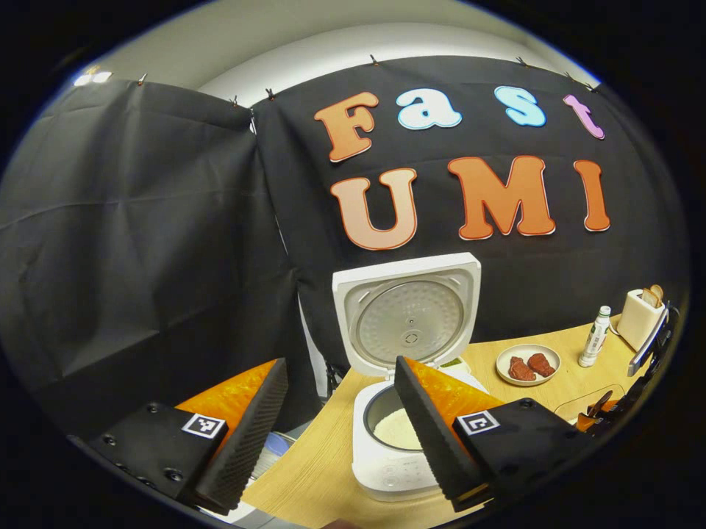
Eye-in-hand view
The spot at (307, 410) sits 42.9 inches from the camera.
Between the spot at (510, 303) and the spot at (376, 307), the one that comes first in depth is the spot at (376, 307).
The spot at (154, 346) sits 15.9 inches from the camera.
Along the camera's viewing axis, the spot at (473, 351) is 25.7 inches out.
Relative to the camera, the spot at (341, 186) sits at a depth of 35.1 inches.
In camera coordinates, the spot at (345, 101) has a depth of 30.2 inches.
